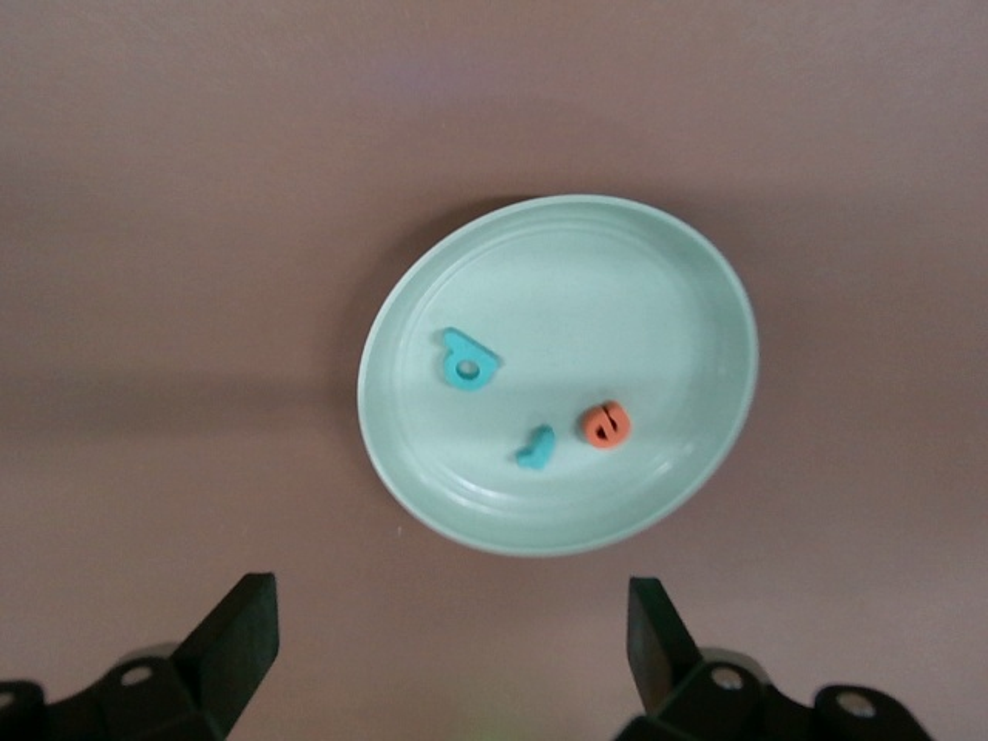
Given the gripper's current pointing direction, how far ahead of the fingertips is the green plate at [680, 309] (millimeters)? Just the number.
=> 148
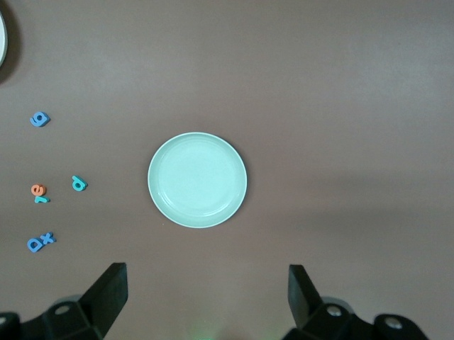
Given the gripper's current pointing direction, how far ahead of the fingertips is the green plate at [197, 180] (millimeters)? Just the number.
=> 410
